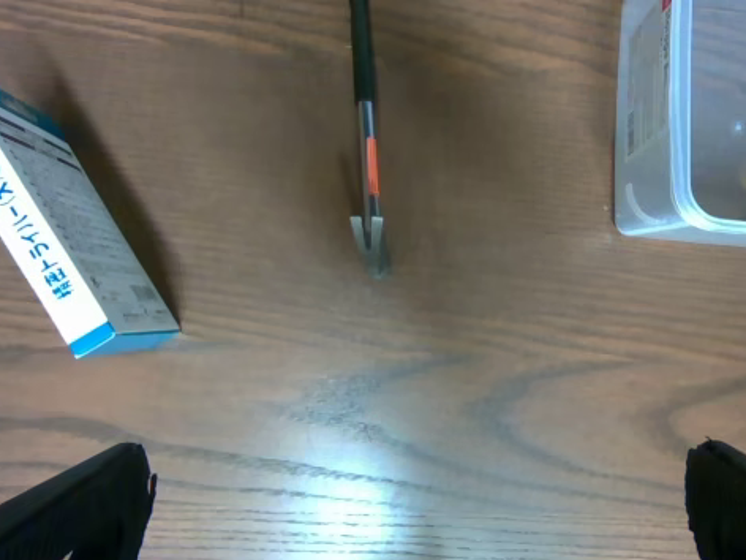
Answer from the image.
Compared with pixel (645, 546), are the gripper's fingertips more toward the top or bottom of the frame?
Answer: top
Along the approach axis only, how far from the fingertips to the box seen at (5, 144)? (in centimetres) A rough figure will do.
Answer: 17
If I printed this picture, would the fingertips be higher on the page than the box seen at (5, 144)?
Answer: no
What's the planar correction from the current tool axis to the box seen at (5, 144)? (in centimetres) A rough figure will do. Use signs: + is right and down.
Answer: (-20, -3)
